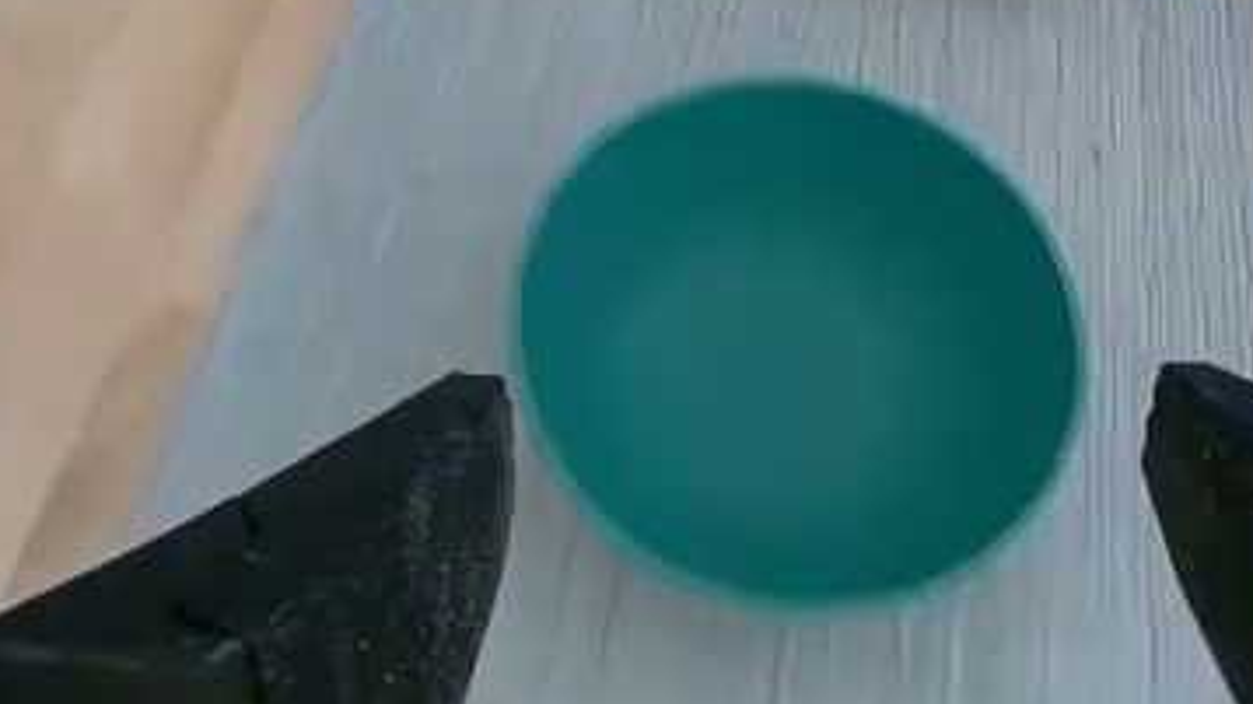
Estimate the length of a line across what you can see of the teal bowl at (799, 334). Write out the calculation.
Actual span: about 14.9 cm
Opposite edges: (516, 343), (1079, 343)
Span in pixels = 1079 - 516 = 563 px
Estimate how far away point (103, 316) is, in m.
0.340
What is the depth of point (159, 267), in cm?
35.0
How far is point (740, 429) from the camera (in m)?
0.338
